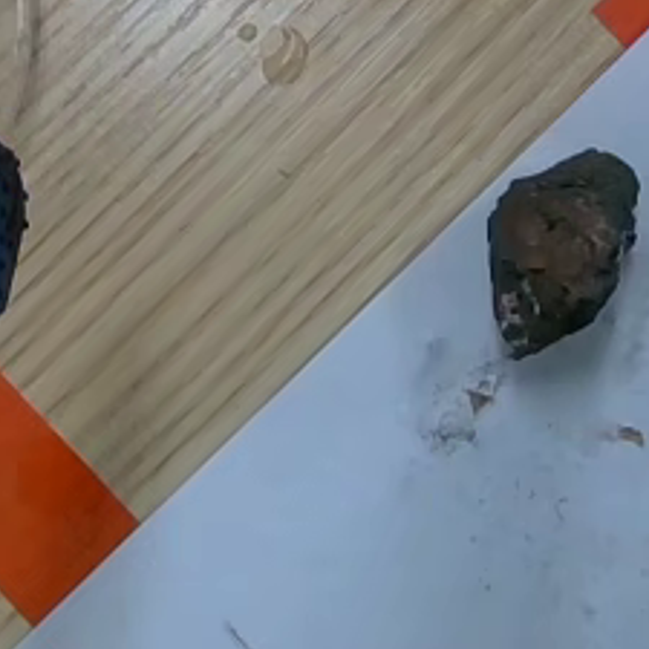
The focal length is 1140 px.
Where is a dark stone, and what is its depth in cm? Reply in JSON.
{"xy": [561, 226], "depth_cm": 14.1}
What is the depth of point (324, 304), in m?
0.16
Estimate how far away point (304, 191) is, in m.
0.16
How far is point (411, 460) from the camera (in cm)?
15.6
